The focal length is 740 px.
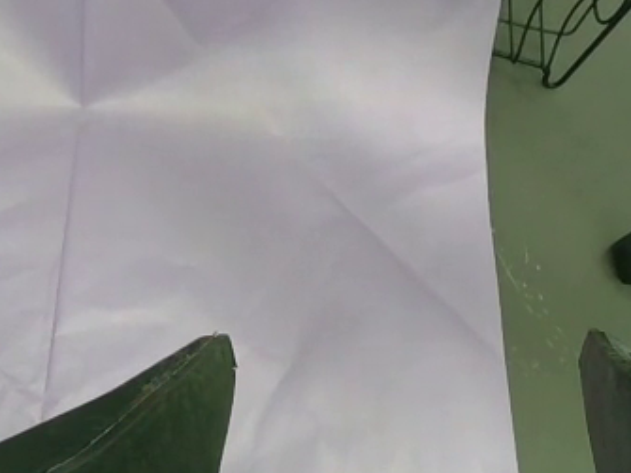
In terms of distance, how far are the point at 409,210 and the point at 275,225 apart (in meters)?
0.091

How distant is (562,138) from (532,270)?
0.403ft

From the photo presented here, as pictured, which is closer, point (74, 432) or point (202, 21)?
point (74, 432)

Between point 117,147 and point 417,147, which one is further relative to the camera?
point 417,147

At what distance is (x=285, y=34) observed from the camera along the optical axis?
1.588 ft

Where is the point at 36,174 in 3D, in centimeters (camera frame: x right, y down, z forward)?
(-16.2, -3.6, 45.2)

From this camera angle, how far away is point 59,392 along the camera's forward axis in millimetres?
400

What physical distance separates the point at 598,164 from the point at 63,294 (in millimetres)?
389

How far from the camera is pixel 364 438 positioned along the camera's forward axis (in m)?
0.420

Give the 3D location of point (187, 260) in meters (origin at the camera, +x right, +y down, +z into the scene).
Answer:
(-0.075, 0.015, 0.447)

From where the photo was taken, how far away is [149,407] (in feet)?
0.348

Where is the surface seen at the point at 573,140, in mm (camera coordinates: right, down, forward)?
(201, -75, 557)

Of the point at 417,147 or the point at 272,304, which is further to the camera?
the point at 417,147

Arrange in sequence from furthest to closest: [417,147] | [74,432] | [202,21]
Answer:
[417,147], [202,21], [74,432]

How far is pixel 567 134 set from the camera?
0.558 meters

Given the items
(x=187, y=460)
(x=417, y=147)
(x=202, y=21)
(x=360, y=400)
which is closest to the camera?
(x=187, y=460)

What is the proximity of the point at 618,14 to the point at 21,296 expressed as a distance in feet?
1.409

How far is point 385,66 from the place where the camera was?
50.5 cm

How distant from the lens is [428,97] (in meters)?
0.516

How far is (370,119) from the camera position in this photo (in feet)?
1.674

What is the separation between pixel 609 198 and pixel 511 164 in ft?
0.269

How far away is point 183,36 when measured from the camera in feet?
1.548

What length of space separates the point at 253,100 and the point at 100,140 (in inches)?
3.88
